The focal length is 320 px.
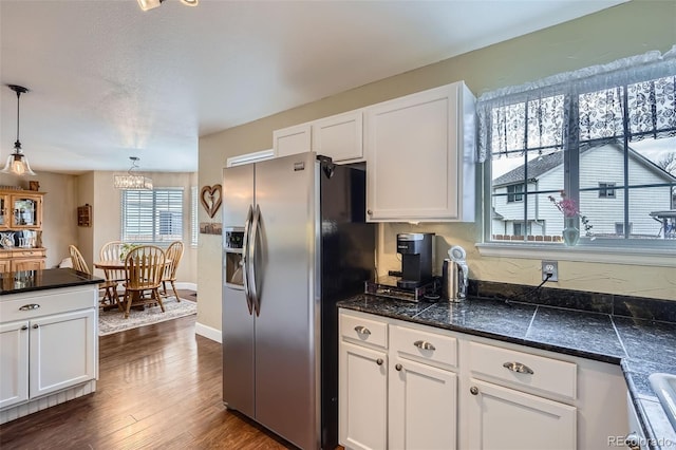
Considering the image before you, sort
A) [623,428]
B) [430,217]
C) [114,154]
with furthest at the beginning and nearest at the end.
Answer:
[114,154]
[430,217]
[623,428]

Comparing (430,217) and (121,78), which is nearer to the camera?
(430,217)

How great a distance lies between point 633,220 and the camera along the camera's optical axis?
1587 mm

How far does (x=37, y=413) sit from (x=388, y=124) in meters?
3.14

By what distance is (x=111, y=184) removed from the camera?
21.1ft

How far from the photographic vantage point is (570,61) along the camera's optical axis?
1.72 meters

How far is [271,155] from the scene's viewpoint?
129 inches

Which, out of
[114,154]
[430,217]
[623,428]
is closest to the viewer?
[623,428]

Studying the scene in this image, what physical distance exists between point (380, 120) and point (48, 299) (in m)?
2.61

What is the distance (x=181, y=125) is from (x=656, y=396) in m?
3.97

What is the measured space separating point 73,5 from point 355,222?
72.4 inches

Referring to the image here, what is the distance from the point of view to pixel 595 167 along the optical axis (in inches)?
66.5

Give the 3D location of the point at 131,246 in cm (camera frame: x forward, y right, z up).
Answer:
(542, -349, -37)

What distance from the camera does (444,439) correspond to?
1471mm

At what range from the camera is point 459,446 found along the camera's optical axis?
144 cm

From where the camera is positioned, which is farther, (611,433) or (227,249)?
(227,249)

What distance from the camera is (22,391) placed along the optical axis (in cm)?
217

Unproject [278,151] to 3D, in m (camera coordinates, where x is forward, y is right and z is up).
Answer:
(2.57, -0.48, 0.59)

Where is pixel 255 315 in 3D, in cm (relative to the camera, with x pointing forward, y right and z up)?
(208, -54, -59)

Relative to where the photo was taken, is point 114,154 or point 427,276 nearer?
point 427,276

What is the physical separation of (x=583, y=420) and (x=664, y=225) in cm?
102

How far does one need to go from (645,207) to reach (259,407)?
7.99 feet

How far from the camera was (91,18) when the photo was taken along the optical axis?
1660mm
